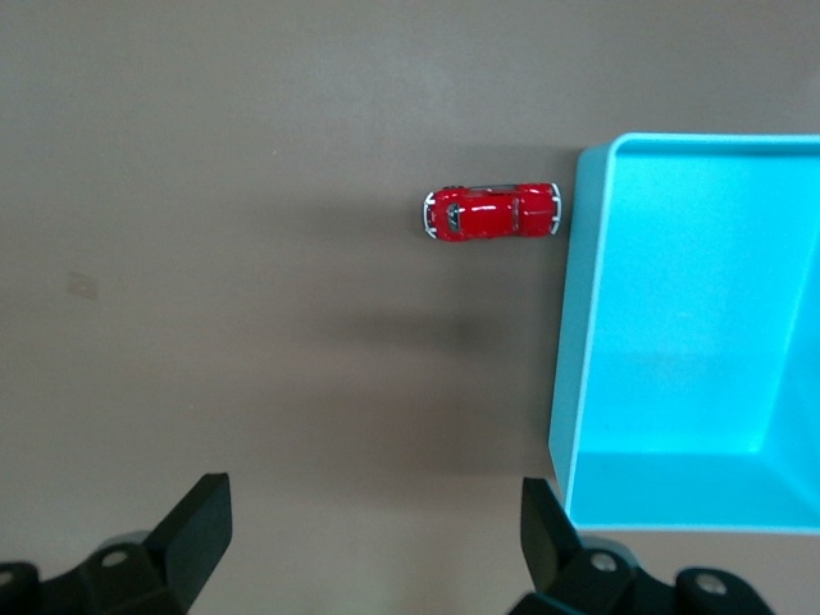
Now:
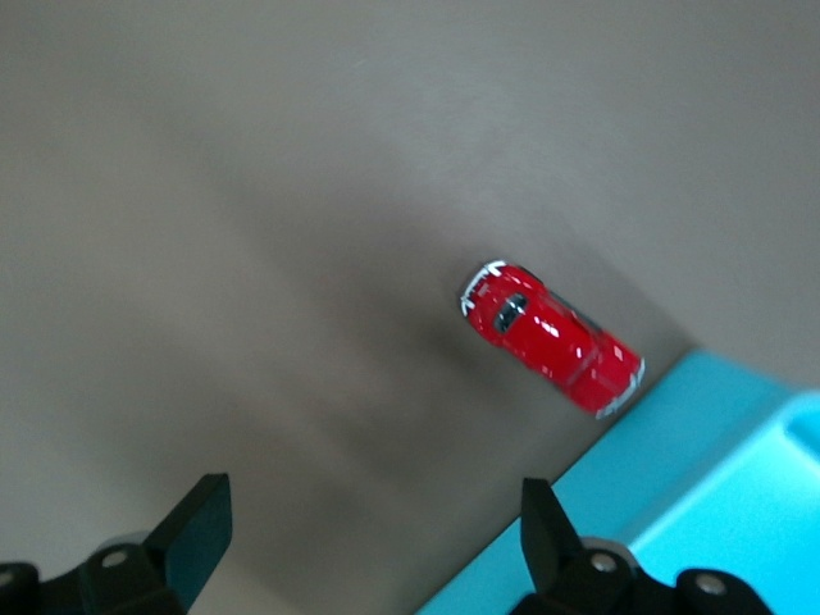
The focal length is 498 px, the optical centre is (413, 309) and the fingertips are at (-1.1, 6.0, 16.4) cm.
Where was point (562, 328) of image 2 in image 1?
[490, 202]
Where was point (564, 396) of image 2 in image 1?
[525, 237]
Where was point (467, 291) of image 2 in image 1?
[425, 224]
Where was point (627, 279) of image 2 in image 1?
[507, 146]
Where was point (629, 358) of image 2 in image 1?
[543, 188]
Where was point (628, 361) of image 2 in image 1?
[544, 191]
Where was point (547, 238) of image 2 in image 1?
[447, 160]
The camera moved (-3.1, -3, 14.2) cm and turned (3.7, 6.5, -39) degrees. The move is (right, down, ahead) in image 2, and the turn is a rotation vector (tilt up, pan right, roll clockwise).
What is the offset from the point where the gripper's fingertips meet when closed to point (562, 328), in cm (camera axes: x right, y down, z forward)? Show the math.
In image 1: (490, 202)
Lens distortion: small
With the camera's turn undone = (490, 202) rotated by (-3.7, -6.5, 39) degrees = (475, 286)
Parallax in x = 475 − 562 = -87 px
Pixels from centre = 475 − 413 = 62 px
Depth = (focal length × move right − pixels from centre × move ahead) ÷ parallax = (498 × (-3.1) − 62 × 14.2) ÷ (-87) = (-1543.8 − 880.4) ÷ (-87) = -2424.2 ÷ (-87) = 27.9 cm
Right of the camera = (x − centre x) × depth ÷ focal length = (562 − 413) × 27.9 ÷ 498 = 8.3 cm
Down from the camera = (y − centre y) × depth ÷ focal length = (328 − 309) × 27.9 ÷ 498 = 1.1 cm
From the fingertips = (right, down, depth) − fingertips = (8.3, 1.1, 27.9) − (-1.1, 6.0, 16.4) = (9.4, -4.9, 11.5) cm
Between the fingers? no
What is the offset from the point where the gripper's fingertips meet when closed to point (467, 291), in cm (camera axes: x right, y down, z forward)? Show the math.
In image 1: (425, 224)
Lens distortion: small
With the camera's turn undone = (425, 224) rotated by (-3.7, -6.5, 39) degrees = (413, 262)
Parallax in x = 413 − 467 = -54 px
Pixels from centre = 413 − 413 = 0 px
Depth = (focal length × move right − pixels from centre × move ahead) ÷ parallax = (498 × (-3.1) − 0 × 14.2) ÷ (-54) = (-1543.8 − 0) ÷ (-54) = -1543.8 ÷ (-54) = 28.6 cm
Right of the camera = (x − centre x) × depth ÷ focal length = (467 − 413) × 28.6 ÷ 498 = 3.1 cm
Down from the camera = (y − centre y) × depth ÷ focal length = (291 − 309) × 28.6 ÷ 498 = -1.0 cm
From the fingertips = (right, down, depth) − fingertips = (3.1, -1.0, 28.6) − (-1.1, 6.0, 16.4) = (4.2, -7.0, 12.2) cm
Between the fingers? no
